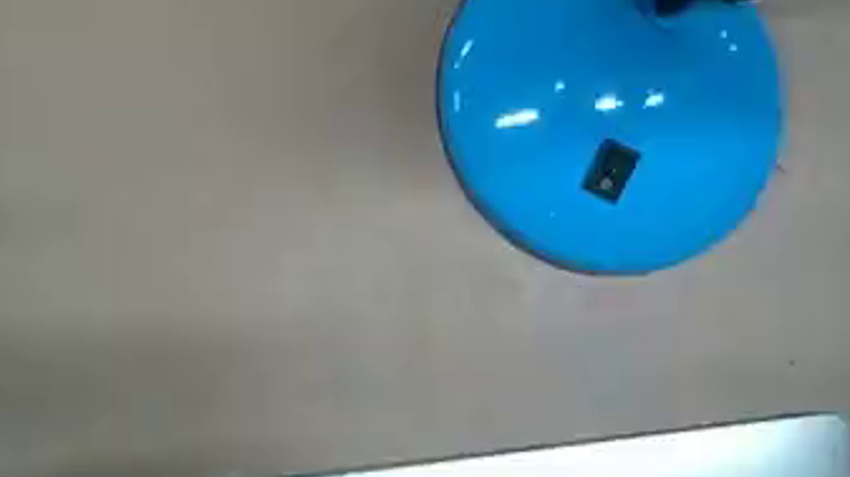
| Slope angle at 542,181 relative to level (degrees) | 6 |
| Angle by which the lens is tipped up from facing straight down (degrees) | 11 |
